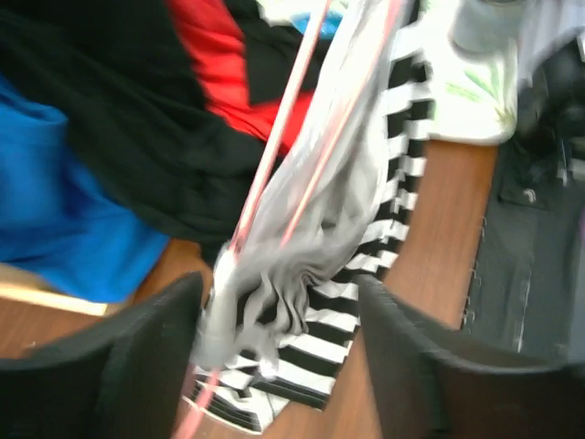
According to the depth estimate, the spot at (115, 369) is seven centimetres from the camera.
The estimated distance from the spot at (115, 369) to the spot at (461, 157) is fifty-one centimetres.
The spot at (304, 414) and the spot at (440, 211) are thirty centimetres apart.
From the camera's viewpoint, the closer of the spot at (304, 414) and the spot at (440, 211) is the spot at (304, 414).
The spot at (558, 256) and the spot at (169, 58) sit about fifty-one centimetres from each other.
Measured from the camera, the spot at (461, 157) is forty-nine centimetres away.
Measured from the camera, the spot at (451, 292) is forty-three centimetres away.
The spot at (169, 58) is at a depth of thirty-nine centimetres.
